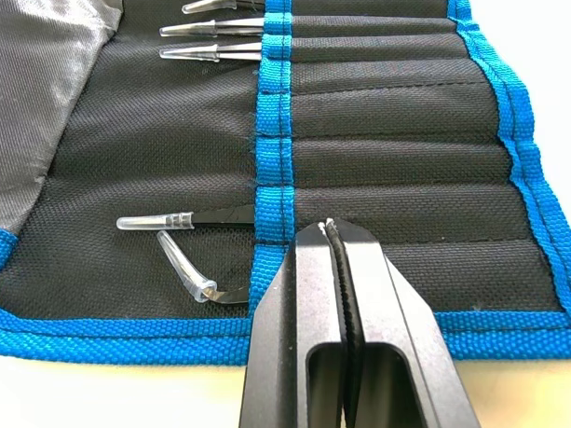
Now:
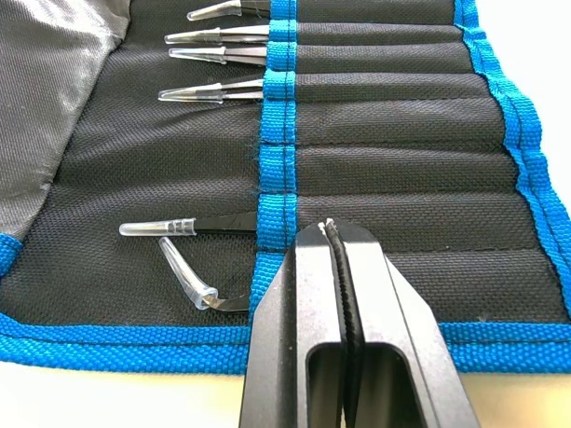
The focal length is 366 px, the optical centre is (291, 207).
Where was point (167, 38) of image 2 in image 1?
[161, 31]
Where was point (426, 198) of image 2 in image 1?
[421, 190]
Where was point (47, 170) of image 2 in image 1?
[42, 163]
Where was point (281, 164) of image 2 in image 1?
[278, 156]
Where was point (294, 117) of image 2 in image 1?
[289, 108]
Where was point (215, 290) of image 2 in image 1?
[214, 283]
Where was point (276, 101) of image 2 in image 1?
[270, 93]
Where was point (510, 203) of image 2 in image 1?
[504, 194]
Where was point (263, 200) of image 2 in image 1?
[260, 192]
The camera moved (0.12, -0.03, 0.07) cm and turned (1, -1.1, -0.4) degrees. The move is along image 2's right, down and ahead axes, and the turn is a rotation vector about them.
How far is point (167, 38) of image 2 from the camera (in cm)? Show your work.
In image 1: (161, 31)
Lens distortion: small
With the camera's turn undone = (161, 31) rotated by (-1, 1.1, 0.4) degrees = (171, 39)
Shift in x = 171 - 167 = 4 px, too small to triangulate
Depth: about 16.0 cm
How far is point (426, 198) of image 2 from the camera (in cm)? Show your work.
In image 1: (421, 190)
Lens distortion: small
With the camera's turn undone = (421, 190) rotated by (-1, 1.1, 0.4) degrees = (429, 197)
Shift in x = 429 - 426 = 3 px, too small to triangulate
Depth: about 11.0 cm
